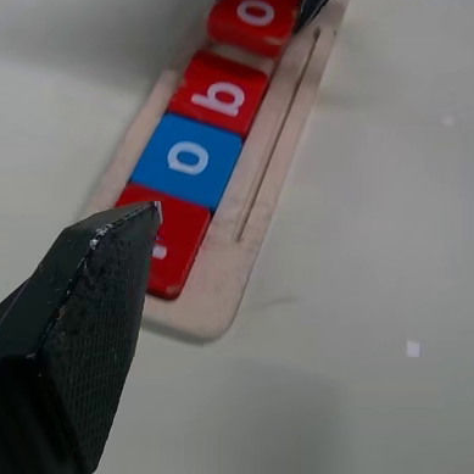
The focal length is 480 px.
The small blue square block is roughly 3.1 centimetres across.
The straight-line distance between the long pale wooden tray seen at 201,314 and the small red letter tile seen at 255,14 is 11.7 centimetres.
